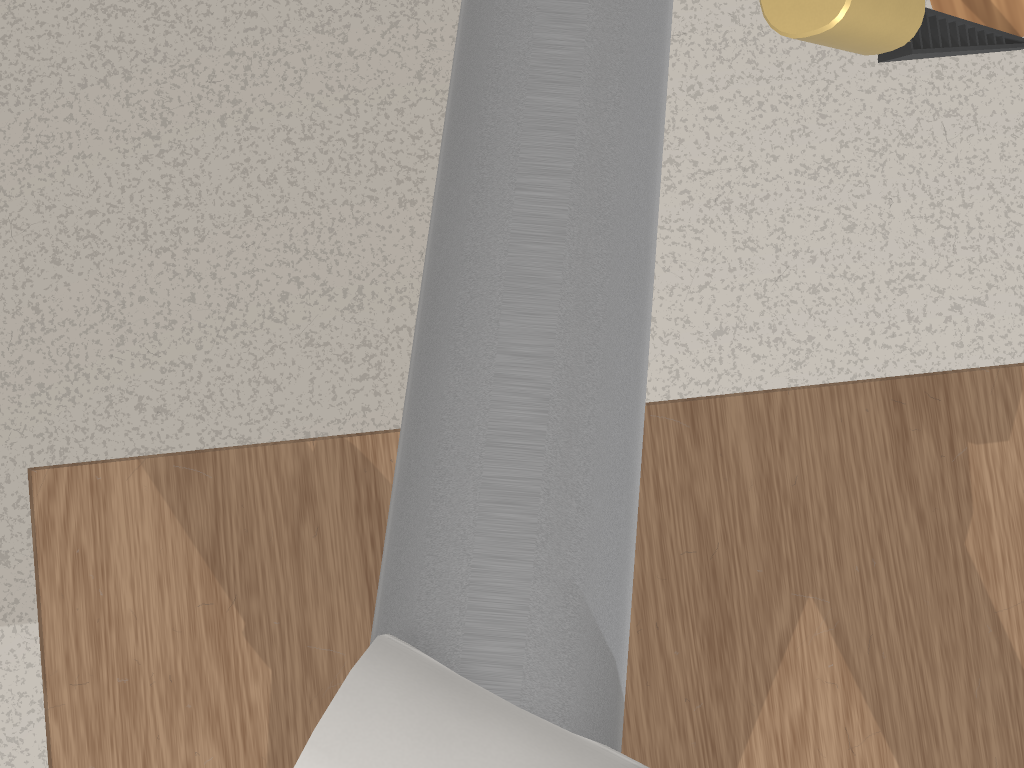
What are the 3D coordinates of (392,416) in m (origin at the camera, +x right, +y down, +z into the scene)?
(-0.093, 0.025, 2.294)

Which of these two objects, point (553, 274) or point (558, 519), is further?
point (553, 274)

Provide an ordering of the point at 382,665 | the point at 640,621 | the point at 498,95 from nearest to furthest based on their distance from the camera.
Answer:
the point at 382,665 → the point at 498,95 → the point at 640,621

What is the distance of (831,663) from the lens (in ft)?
4.312

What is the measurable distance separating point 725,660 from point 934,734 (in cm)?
9.8

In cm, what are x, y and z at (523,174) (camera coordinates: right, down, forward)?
(0.3, -5.2, 73.2)

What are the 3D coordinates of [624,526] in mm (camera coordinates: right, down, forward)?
(26, 33, 678)

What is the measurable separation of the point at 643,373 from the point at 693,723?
60.7 centimetres

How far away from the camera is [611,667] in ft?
2.134

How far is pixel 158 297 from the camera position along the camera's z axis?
2.318 m

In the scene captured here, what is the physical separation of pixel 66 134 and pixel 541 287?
5.561 ft

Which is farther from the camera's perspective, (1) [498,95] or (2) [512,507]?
(1) [498,95]

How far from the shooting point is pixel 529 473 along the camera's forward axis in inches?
26.28

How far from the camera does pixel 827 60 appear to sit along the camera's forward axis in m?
2.375

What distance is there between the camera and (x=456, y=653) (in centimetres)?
63.4

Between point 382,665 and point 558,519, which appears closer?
point 382,665

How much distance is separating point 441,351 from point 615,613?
0.273 ft

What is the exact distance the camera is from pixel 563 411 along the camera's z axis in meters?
0.682

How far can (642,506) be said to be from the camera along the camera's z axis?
1332 mm

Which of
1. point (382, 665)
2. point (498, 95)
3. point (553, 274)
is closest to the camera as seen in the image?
point (382, 665)

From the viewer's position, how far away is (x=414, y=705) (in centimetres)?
60.9

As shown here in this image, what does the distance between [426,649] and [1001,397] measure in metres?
0.751

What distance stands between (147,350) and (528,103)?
158.5cm
